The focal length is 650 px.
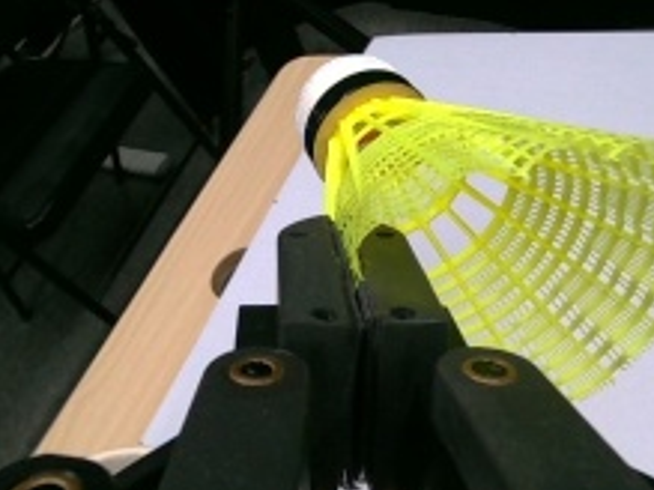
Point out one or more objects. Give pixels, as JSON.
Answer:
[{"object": "shuttlecock", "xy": [524, 234]}]

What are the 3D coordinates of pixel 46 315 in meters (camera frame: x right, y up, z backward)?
(-0.659, -0.165, -1.482)

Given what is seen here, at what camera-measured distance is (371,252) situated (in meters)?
0.10

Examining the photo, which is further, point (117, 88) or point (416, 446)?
point (117, 88)

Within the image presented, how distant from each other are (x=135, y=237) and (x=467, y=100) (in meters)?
1.16

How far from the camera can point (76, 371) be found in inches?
53.09

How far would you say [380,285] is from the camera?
93mm

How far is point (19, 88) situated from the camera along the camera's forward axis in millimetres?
1264

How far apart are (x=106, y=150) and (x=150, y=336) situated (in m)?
0.72

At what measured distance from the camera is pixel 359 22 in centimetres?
156.1

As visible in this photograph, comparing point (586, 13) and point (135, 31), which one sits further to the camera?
point (135, 31)

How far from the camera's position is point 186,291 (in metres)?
0.51

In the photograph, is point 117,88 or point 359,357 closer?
point 359,357

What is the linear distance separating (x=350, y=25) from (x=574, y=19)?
18.70 inches

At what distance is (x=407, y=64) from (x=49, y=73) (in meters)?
0.96

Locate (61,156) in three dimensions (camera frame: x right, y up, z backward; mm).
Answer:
(-455, 151, -1092)

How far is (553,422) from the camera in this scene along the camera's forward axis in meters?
0.07

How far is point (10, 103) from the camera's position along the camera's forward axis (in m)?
1.24
